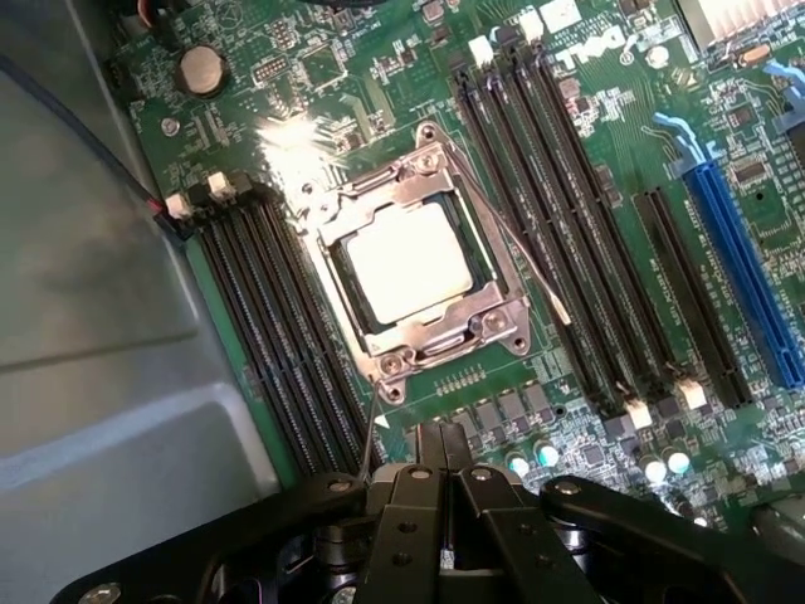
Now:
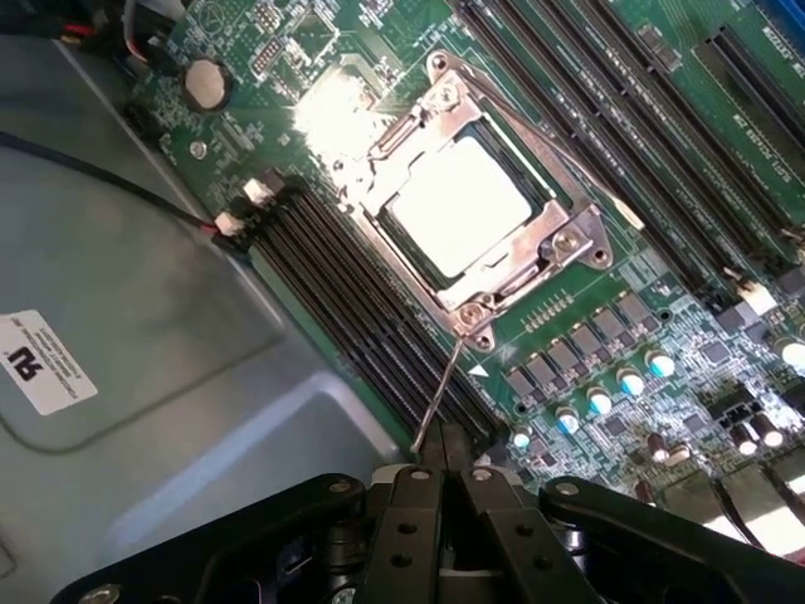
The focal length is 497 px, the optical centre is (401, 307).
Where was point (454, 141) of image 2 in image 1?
[422, 203]
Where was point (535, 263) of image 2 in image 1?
[462, 333]
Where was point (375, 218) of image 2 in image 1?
[327, 248]
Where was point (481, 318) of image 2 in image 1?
[398, 371]
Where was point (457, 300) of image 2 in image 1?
[382, 347]
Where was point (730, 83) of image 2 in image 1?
[653, 233]
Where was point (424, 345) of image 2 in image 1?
[337, 382]
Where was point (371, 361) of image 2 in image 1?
[278, 385]
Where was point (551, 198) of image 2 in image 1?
[492, 279]
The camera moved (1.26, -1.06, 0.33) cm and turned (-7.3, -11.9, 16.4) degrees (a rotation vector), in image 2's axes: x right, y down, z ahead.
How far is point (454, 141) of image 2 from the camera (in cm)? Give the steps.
Match in image 1: (422, 203)
Lens distortion: small
Corrected for the turn = (422, 203) rotated by (7.3, 11.9, -16.4) degrees = (487, 115)
Disparity in x = 487 - 454 = 33 px
Pixels from centre = 487 - 401 = 86 px
Depth = (focal length * move right - pixels from centre * move ahead) / disparity = (497 * 1.26 - 86 * 0.33) / 33 = (626.22 - 28.38) / 33 = 597.84 / 33 = 18.1 cm
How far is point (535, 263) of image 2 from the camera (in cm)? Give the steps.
Match in image 1: (462, 333)
Lens distortion: small
Corrected for the turn = (462, 333) rotated by (7.3, 11.9, -16.4) degrees = (566, 235)
Disparity in x = 566 - 535 = 31 px
Pixels from centre = 566 - 401 = 165 px
Depth = (focal length * move right - pixels from centre * move ahead) / disparity = (497 * 1.26 - 165 * 0.33) / 31 = (626.22 - 54.45) / 31 = 571.77 / 31 = 18.4 cm
